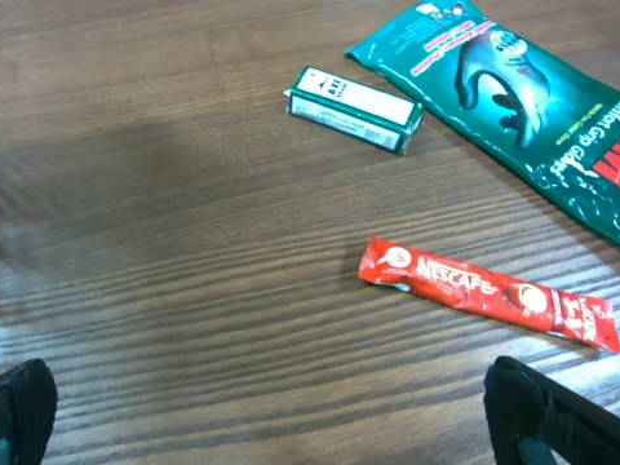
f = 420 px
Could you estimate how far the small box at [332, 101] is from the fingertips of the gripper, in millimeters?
247 millimetres
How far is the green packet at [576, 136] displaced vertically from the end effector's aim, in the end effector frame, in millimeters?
Up 2 millimetres
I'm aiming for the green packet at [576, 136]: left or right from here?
Right
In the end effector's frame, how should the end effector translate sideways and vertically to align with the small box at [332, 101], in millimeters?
Right 43 millimetres, up 25 millimetres
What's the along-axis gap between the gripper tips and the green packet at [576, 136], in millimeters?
235 millimetres
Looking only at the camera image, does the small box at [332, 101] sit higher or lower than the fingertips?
Higher
